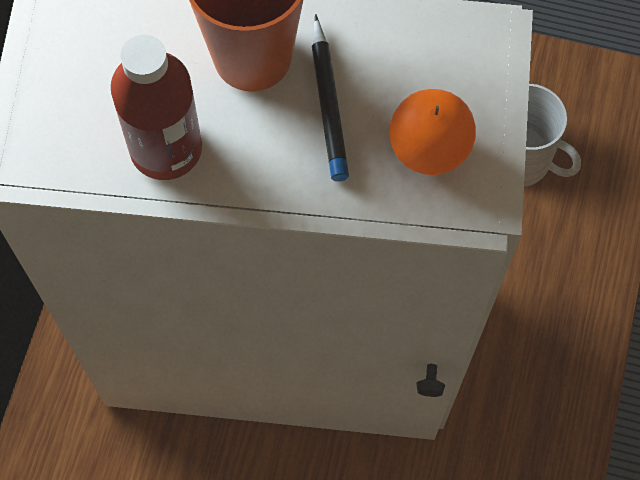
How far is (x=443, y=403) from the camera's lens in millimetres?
1370

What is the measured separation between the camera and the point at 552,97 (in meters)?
1.580

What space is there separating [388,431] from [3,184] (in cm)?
68.0

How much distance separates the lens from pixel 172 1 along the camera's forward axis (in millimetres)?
1031

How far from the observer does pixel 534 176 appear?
162.8 cm

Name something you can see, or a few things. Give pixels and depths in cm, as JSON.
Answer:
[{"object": "bottle", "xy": [156, 109], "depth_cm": 87.8}]

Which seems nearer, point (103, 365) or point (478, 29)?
point (478, 29)

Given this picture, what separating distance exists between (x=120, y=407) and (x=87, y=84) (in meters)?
0.627

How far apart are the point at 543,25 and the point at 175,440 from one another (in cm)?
149.3

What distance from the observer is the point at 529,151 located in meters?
1.553

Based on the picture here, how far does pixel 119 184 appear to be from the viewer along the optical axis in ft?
3.191

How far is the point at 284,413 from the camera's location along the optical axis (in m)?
1.484

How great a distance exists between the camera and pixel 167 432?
1.533 m

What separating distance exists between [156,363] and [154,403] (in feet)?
0.577

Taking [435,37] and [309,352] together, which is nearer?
[435,37]

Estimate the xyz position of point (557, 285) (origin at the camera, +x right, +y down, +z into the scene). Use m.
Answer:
(0.294, 0.056, 1.603)

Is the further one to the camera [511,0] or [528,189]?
[511,0]

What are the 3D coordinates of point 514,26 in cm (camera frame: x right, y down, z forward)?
(15.4, -16.9, 102.4)
